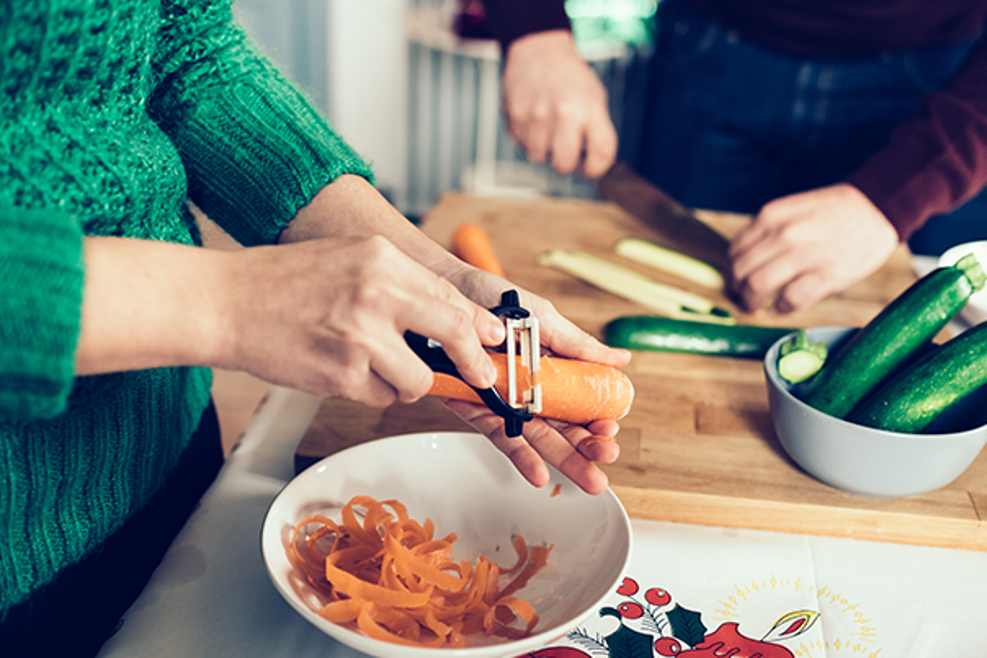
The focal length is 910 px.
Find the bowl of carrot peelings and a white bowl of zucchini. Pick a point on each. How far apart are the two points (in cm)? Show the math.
Bowl of carrot peelings: pixel (442, 551), depth ≈ 47.2 cm
White bowl of zucchini: pixel (901, 387), depth ≈ 54.2 cm
Offset in the image plane ≈ 28.0 cm
Depth offset = 54.2 − 47.2 = 7.0 cm
Straight-line distance = √(offset in the image plane² + depth offset²) = √(28.0² + 7.0²) = 28.9 cm
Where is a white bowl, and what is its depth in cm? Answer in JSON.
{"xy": [477, 521], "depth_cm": 52.2}
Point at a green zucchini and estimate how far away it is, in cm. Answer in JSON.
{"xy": [961, 371], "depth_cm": 53.6}
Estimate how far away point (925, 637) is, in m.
0.483
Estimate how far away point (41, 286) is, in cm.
35.3
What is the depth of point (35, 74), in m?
0.404
